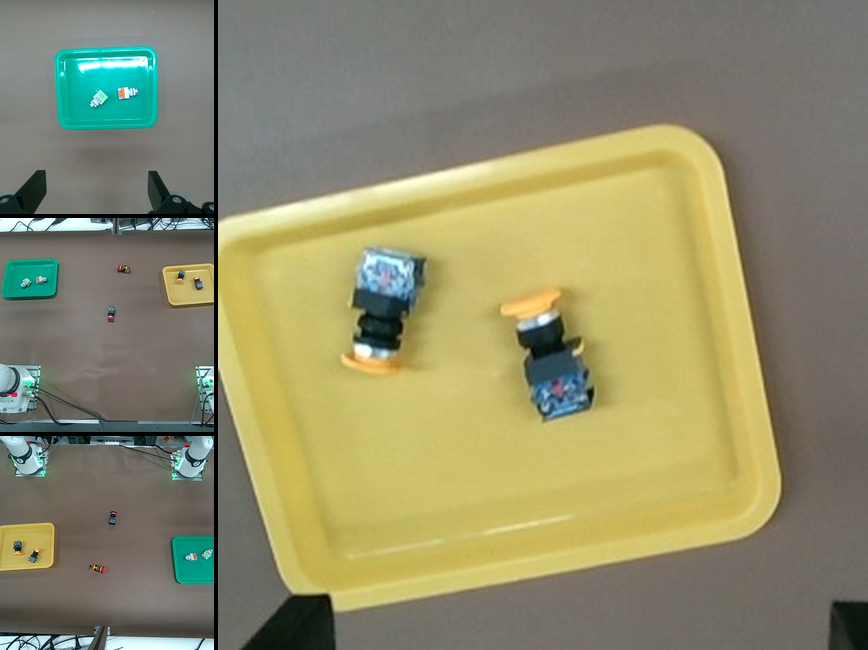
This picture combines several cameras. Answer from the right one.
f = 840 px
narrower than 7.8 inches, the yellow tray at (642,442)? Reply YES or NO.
NO
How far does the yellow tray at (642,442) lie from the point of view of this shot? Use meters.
0.560
